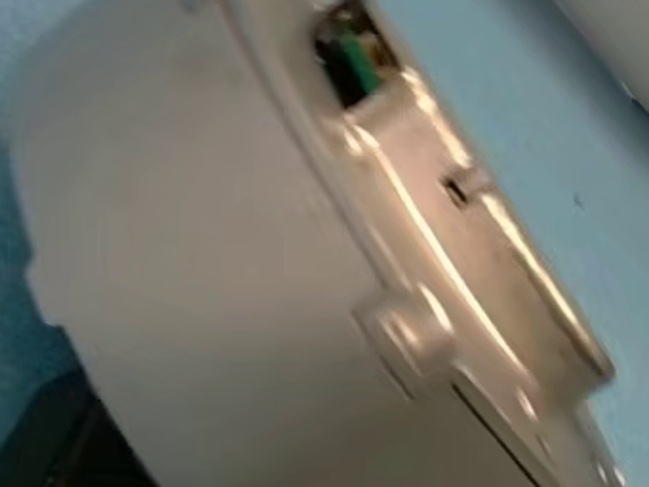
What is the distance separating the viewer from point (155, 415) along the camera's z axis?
0.235 ft

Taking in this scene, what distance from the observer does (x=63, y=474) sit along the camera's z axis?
0.07 metres

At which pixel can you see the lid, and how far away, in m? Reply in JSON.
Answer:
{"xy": [497, 246], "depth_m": 0.078}

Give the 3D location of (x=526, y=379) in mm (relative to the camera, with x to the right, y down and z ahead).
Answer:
(21, 14, 76)

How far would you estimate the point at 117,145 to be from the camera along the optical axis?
0.238 ft

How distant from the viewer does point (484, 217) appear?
7.8 cm

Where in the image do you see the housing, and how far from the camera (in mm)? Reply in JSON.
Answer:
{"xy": [210, 324], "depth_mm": 69}

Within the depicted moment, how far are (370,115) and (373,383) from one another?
2.6cm

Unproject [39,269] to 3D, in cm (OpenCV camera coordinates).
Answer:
(-2.7, 0.3, 7.3)

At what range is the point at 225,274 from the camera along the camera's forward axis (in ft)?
0.23

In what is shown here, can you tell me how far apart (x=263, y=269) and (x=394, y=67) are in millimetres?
25

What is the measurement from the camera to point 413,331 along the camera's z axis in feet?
0.21

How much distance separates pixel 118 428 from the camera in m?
0.07

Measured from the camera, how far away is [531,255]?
84 millimetres

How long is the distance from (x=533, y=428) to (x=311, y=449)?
2.2 cm
